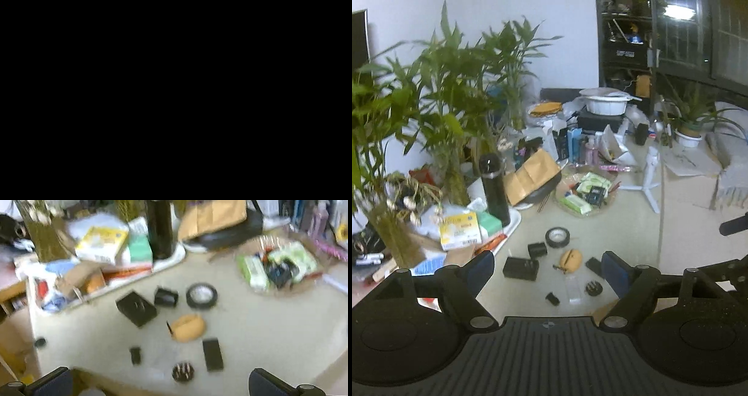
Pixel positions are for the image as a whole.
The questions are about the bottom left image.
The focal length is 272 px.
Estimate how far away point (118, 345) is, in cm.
55.9
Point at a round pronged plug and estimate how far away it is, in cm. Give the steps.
Location: (183, 372)
Edge pixels: (172, 372), (194, 372)
Size in the image = 194 - 172 = 22 px
True size ~ 4.0 cm
Distance from the camera = focal length * true size / size in the image = 272 * 4.0 / 22 = 49.5 cm
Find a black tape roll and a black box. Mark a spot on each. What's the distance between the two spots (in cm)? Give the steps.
Black tape roll: at (202, 297), depth ~ 62.2 cm
Black box: at (136, 308), depth ~ 58.1 cm
Offset in the image plane ~ 14.8 cm
Depth offset = 62.2 - 58.1 = 4.1 cm
Distance = sqrt(offset in the image plane**2 + depth offset**2) = sqrt(14.8**2 + 4.1**2) = 15.4 cm
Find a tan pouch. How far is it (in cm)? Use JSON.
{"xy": [188, 327], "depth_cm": 52.4}
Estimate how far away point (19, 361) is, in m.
1.026
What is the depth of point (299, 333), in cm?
52.9
